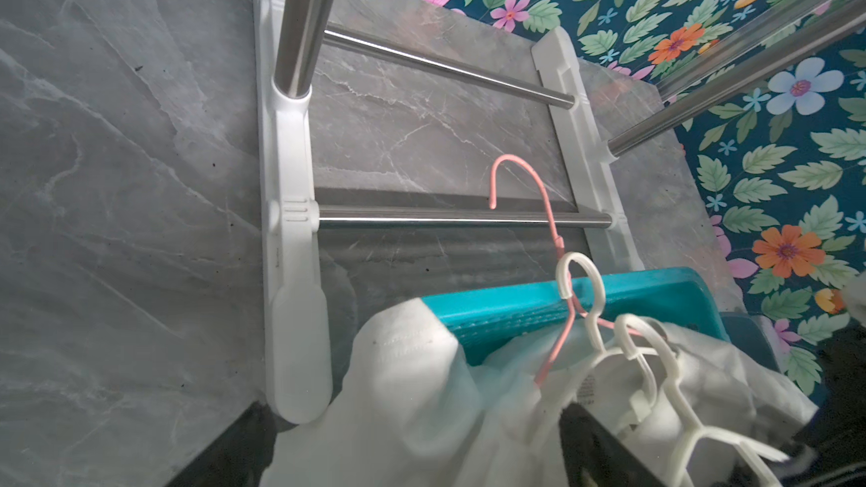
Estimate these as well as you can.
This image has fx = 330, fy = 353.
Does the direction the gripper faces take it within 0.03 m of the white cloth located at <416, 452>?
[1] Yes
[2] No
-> 2
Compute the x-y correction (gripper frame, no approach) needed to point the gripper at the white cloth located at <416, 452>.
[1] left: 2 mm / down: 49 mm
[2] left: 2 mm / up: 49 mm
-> 1
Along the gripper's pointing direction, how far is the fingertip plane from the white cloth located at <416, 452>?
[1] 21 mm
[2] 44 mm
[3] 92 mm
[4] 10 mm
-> 1
